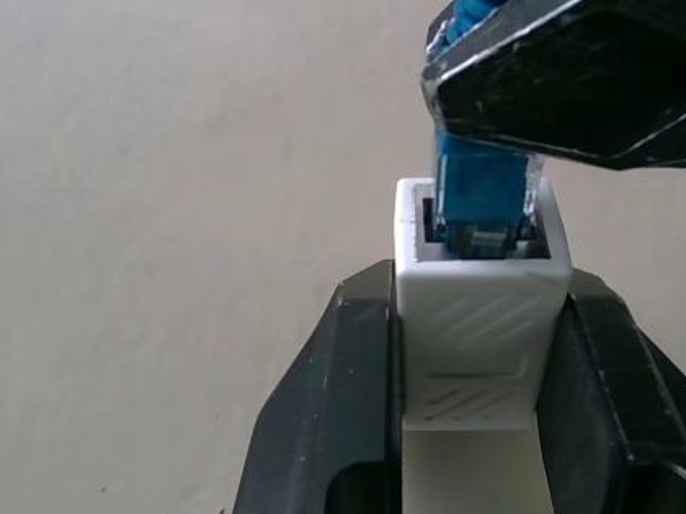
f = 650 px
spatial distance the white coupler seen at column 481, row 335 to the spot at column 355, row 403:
2.3 centimeters.
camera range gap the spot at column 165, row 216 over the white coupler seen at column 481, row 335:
3.8 centimeters.
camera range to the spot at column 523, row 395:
8.7 centimeters.
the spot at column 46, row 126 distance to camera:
12.8 centimeters.
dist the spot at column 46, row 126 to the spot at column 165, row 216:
3.2 centimeters.
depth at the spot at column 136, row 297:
11.2 centimeters.
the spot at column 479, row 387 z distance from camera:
8.7 centimeters.
